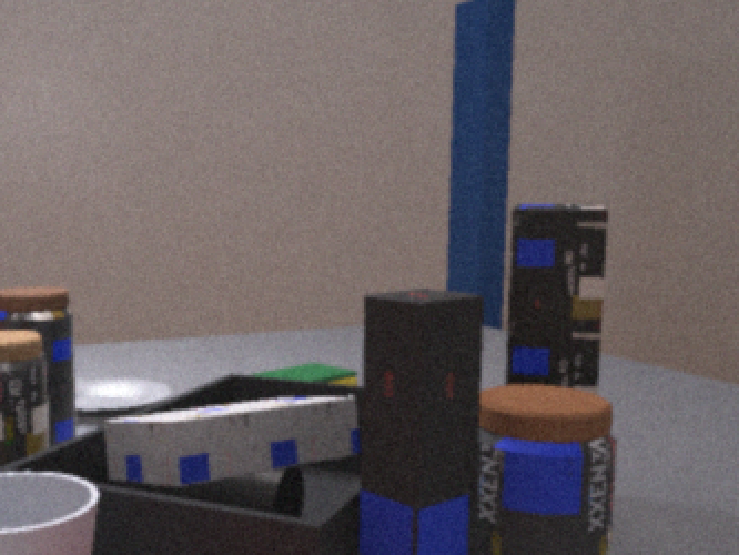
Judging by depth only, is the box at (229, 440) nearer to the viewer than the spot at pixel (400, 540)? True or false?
False
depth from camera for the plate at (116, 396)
0.979 m
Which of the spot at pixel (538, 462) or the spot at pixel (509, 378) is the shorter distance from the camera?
The spot at pixel (538, 462)
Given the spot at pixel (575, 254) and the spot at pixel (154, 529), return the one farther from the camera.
The spot at pixel (575, 254)
